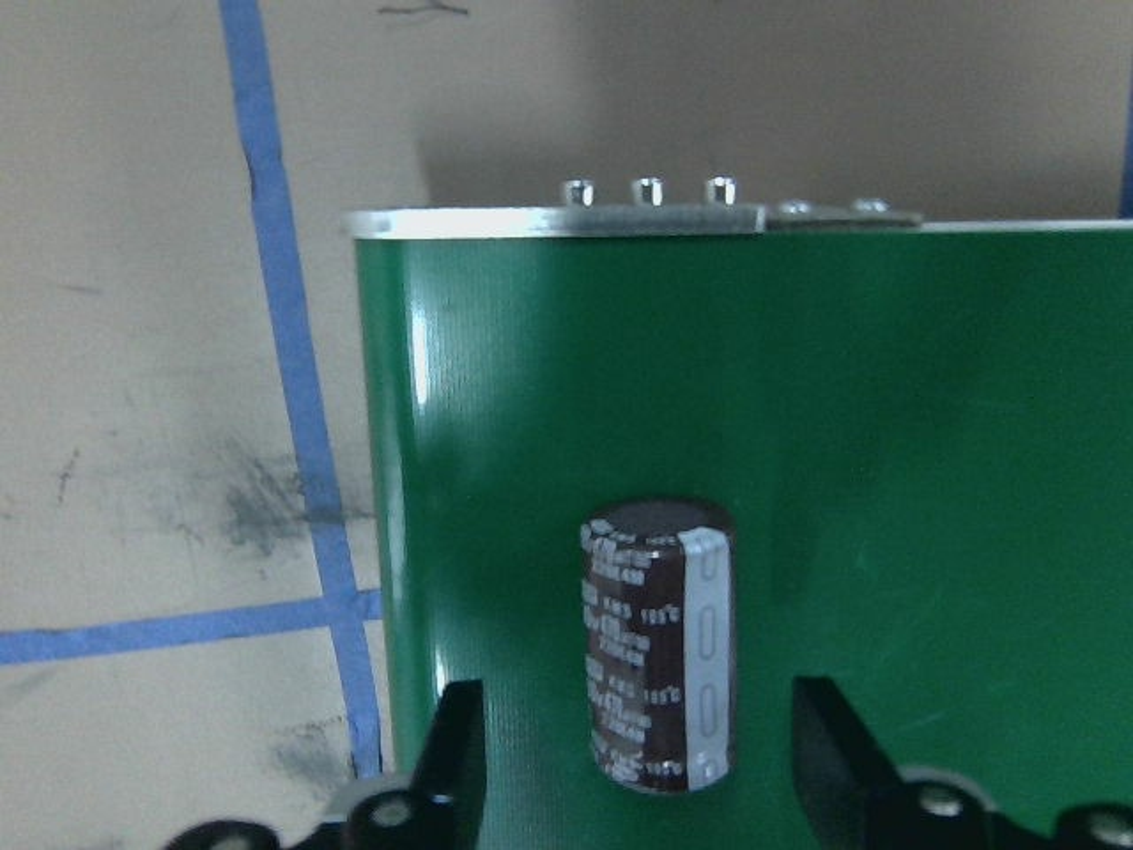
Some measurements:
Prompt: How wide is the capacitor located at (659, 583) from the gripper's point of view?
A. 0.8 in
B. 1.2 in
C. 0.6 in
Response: B

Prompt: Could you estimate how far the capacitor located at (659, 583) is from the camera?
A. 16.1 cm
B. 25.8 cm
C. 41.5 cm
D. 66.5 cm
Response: A

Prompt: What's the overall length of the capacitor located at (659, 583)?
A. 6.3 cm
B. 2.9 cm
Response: A

